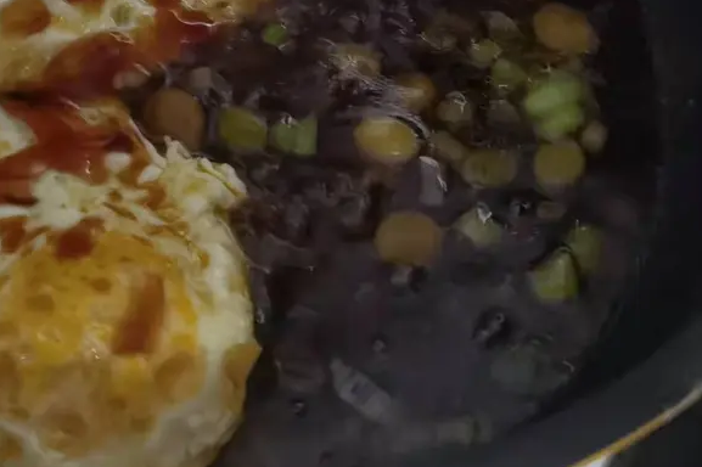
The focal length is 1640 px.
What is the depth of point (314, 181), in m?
0.354
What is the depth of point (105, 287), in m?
0.305
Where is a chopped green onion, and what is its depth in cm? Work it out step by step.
Position in the image: (386, 140)
Edges: (354, 130), (417, 150)
Apparent span = √((417 - 354)² + (150 - 130)²) = 66 px
Physical span ≈ 1.4 cm
Distance = focal length × physical span / apparent span = 1640 × 1.4 / 66 = 34.8 cm
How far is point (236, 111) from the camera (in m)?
0.361
